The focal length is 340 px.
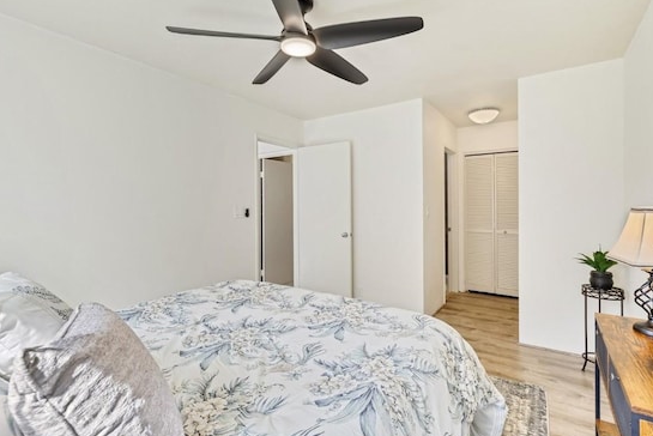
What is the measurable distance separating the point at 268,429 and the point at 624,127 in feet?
10.5

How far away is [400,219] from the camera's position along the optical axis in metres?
3.66

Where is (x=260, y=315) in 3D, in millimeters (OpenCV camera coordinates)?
(-342, 505, 1793)

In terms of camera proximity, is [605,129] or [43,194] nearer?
[43,194]

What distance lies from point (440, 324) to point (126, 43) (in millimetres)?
2669

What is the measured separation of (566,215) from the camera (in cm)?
288

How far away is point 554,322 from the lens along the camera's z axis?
116 inches

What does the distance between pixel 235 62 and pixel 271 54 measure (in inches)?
13.2

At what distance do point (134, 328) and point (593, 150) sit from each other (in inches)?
135

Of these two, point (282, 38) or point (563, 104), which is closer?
point (282, 38)

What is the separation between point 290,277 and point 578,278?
3474mm

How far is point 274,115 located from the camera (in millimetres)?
3886

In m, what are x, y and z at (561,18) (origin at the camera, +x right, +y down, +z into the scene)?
(1.43, -1.22, 2.07)

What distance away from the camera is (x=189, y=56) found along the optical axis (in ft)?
8.34

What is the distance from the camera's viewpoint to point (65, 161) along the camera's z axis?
7.34 ft

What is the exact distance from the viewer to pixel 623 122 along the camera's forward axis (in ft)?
8.61

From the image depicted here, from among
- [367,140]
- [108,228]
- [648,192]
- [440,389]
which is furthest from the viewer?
[367,140]

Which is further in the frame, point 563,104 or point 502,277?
point 502,277

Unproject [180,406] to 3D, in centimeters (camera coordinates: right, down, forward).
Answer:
(-44, 56, 104)

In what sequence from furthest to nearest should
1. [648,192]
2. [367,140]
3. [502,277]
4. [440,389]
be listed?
[502,277], [367,140], [648,192], [440,389]

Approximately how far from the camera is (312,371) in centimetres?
124

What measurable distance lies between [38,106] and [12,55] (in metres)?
0.29

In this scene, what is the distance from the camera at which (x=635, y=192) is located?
2326mm
